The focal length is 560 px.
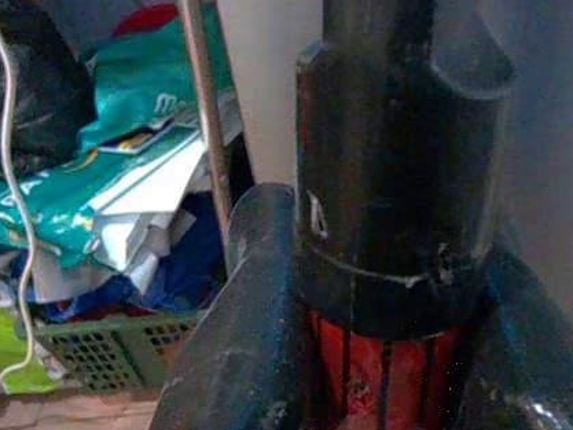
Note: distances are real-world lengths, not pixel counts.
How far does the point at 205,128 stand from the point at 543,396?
590 mm

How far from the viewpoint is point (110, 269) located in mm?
611

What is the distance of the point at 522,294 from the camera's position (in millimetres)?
65

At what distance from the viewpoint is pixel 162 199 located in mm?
608

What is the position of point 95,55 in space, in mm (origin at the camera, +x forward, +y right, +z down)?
(737, -245, -205)

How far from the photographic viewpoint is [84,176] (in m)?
0.65

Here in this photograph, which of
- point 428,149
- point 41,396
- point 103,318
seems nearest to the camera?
point 428,149

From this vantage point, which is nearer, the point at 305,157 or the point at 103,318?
the point at 305,157

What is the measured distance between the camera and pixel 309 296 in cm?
6.7

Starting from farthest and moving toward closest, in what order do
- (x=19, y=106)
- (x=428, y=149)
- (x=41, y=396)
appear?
1. (x=41, y=396)
2. (x=19, y=106)
3. (x=428, y=149)

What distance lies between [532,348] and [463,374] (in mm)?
12

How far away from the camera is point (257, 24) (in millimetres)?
303

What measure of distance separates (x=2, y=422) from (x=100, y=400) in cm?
16.0

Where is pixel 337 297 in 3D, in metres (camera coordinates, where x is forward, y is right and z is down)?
(0.063, 0.006, 0.009)

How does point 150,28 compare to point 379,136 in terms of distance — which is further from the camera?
point 150,28

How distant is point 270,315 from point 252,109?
28.3cm

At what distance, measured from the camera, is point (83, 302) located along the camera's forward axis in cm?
76.3

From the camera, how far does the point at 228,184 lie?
2.201 feet

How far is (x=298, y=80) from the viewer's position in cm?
5.9

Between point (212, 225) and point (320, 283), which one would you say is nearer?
point (320, 283)

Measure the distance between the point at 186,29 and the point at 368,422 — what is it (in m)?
0.52

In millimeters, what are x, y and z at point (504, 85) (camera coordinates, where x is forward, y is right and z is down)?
(54, 22, -13)

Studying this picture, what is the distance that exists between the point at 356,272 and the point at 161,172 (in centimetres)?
60.1
